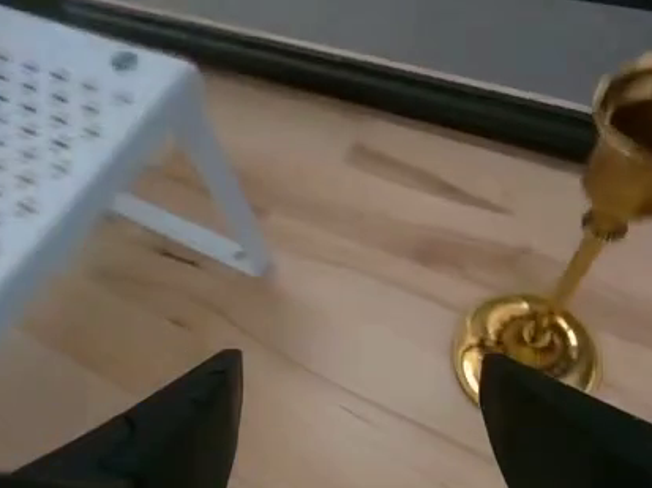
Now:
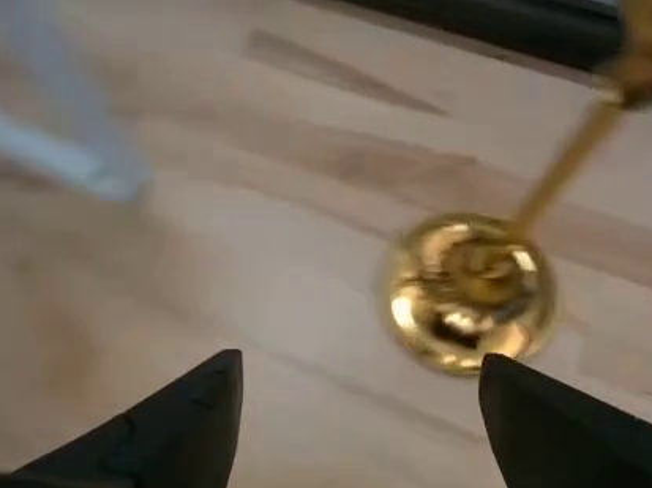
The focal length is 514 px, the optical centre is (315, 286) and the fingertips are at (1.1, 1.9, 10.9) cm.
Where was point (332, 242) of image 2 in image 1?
[413, 313]
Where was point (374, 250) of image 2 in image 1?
[447, 321]
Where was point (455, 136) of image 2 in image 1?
[514, 231]
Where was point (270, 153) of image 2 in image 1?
[366, 242]
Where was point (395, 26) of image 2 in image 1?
[468, 141]
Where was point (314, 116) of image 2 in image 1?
[401, 212]
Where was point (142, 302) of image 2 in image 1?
[266, 354]
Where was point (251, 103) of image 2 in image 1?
[351, 201]
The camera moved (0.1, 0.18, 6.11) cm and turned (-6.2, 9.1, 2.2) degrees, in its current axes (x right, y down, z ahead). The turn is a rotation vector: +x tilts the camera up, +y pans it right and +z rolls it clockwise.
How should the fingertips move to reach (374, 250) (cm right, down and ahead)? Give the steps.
Same point in image 1: (447, 321)
Lens distortion: small
Without the rotation = (447, 321) rotated by (6.2, -9.1, -2.2) degrees = (363, 262)
Parallax in y = 262 - 250 = 12 px
Pixels from centre = 262 - 286 = -24 px
Depth = (focal length × move down - pixels from centre × move ahead) / parallax = (514 × 0.18 - (-24) × 6.11) / 12 = (92.52 - (-146.64)) / 12 = 239.16 / 12 = 19.9 cm
Right of the camera = (x - centre x) × depth / focal length = (374 - 315) × 19.9 / 514 = 2.3 cm
Down from the camera = (y - centre y) × depth / focal length = (250 - 286) × 19.9 / 514 = -1.4 cm
Offset = (right, down, depth) - fingertips = (2.3, -1.4, 19.9) - (1.1, 1.9, 10.9) = (1.2, -3.3, 9.0) cm
Would closing now pinch that exact spot? no
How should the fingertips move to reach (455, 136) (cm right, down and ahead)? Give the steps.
Same point in image 1: (514, 231)
Lens distortion: small
Without the rotation = (514, 231) rotated by (6.2, -9.1, -2.2) degrees = (424, 172)
Parallax in y = 172 - 136 = 36 px
Pixels from centre = 172 - 286 = -114 px
Depth = (focal length × move down - pixels from centre × move ahead) / parallax = (514 × 0.18 - (-114) × 6.11) / 36 = (92.52 - (-696.54)) / 36 = 789.06 / 36 = 21.9 cm
Right of the camera = (x - centre x) × depth / focal length = (455 - 315) × 21.9 / 514 = 6.0 cm
Down from the camera = (y - centre y) × depth / focal length = (136 - 286) × 21.9 / 514 = -6.4 cm
Offset = (right, down, depth) - fingertips = (6.0, -6.4, 21.9) - (1.1, 1.9, 10.9) = (4.9, -8.3, 11.0) cm
Would closing now pinch that exact spot? no
